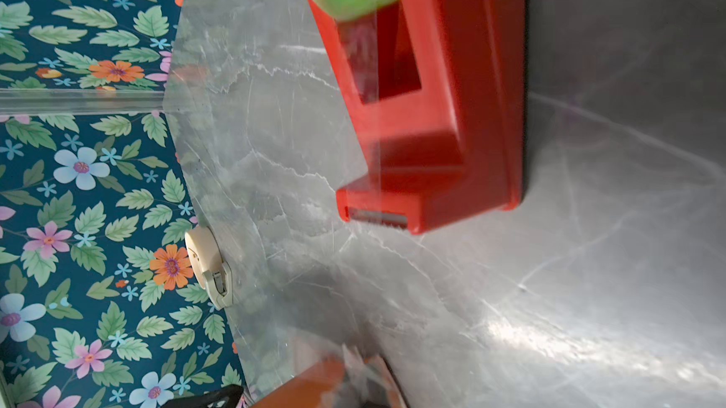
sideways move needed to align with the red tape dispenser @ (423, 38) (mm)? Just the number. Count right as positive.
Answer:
20
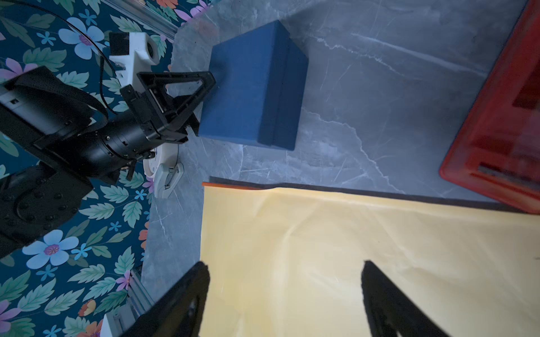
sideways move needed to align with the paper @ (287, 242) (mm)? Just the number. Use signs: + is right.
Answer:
12
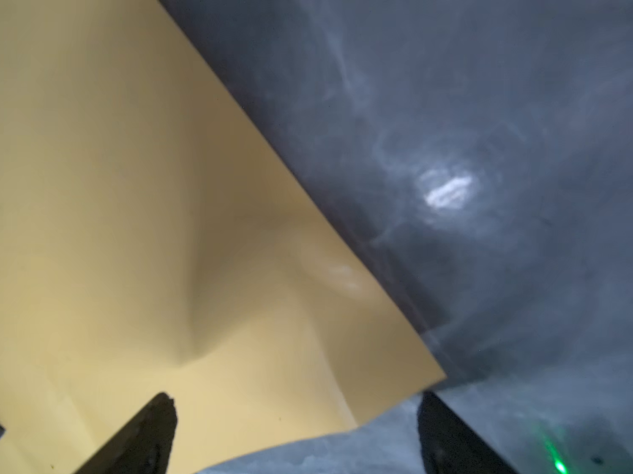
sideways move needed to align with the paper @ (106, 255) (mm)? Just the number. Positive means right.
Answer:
-61
